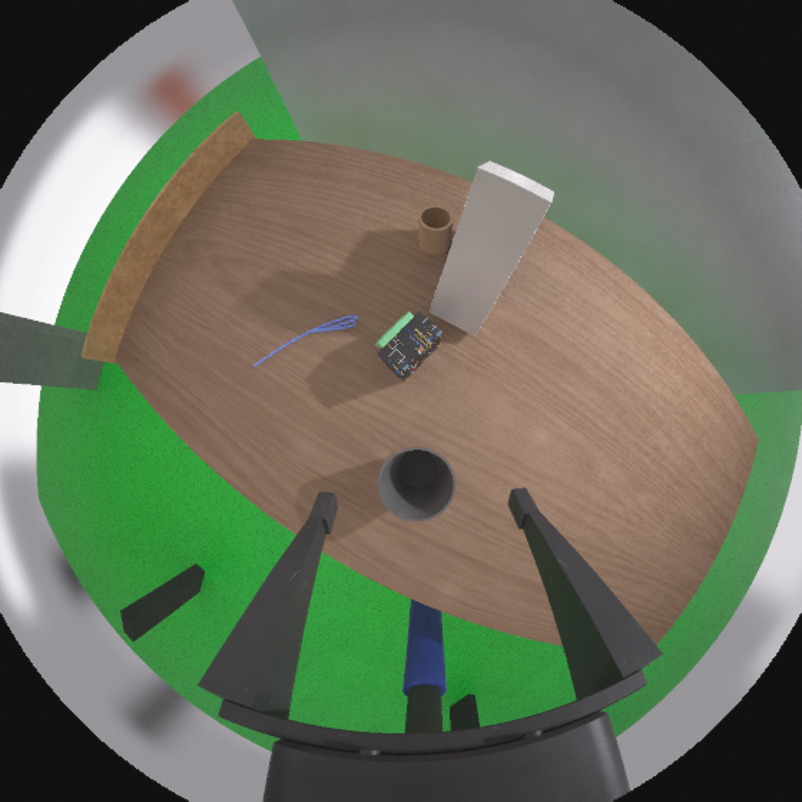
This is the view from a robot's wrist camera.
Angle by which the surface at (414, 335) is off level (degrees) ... 0
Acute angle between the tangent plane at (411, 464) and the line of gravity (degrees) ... 90
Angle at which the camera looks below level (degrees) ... 85
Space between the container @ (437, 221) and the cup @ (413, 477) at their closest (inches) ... 11
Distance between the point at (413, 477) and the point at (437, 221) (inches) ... 15
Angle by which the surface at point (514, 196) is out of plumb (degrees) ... 25
